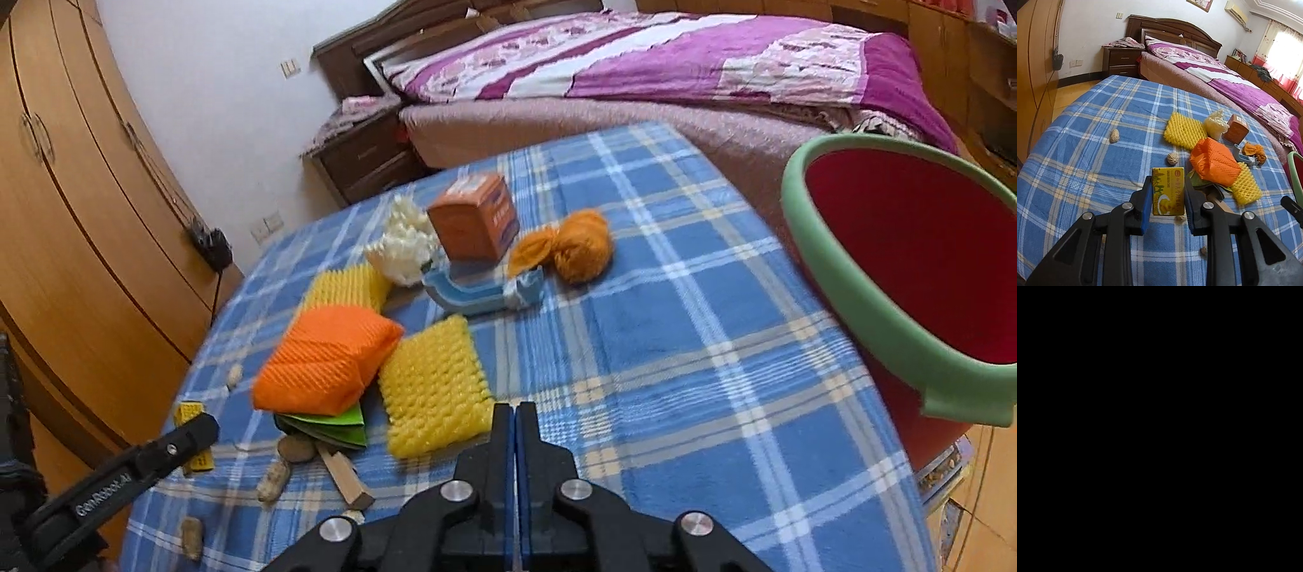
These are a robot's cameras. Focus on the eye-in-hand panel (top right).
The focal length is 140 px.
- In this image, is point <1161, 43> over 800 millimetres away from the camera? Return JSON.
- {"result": true}
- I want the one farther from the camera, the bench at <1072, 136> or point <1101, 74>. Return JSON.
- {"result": "point <1101, 74>"}
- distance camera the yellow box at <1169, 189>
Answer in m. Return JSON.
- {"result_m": 0.104}
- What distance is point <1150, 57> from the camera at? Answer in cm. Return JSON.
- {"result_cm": 133.0}
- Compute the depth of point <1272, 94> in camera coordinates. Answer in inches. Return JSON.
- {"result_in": 79.9}
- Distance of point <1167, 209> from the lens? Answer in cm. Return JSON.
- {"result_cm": 10.0}
